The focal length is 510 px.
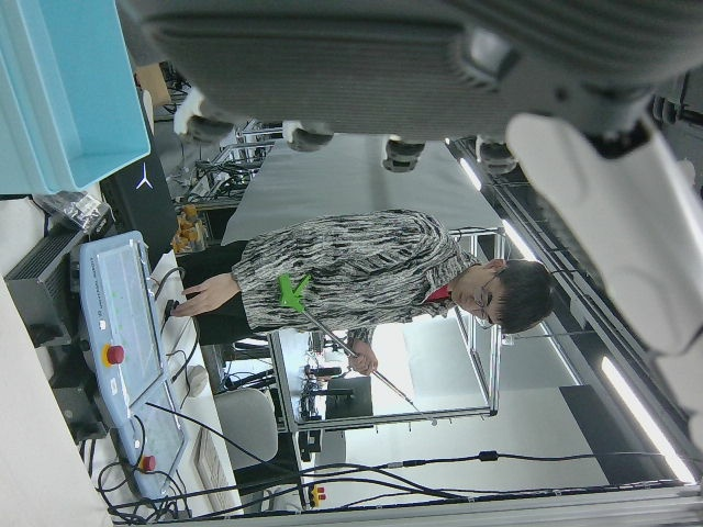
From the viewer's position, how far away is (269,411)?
171.3 centimetres

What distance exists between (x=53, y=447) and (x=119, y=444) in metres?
0.323

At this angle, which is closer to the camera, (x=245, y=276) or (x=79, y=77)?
(x=79, y=77)

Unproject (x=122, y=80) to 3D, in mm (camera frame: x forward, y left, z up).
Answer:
(727, 331, 259)

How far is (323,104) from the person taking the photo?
0.309 ft

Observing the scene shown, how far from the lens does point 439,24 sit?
7.5 cm

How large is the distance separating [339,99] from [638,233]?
0.207ft

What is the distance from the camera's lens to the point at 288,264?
68.80 inches

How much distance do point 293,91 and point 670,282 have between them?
83 millimetres

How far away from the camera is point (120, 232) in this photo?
3.222ft

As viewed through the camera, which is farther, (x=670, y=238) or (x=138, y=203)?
(x=138, y=203)

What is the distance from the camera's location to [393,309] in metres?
1.862

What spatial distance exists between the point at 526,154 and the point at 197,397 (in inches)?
56.84

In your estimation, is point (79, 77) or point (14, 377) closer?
point (14, 377)

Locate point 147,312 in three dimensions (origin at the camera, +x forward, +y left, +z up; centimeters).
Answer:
(94.1, 38.1, -9.5)

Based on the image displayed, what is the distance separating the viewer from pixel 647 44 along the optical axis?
0.068m

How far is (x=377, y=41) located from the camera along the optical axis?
78 millimetres
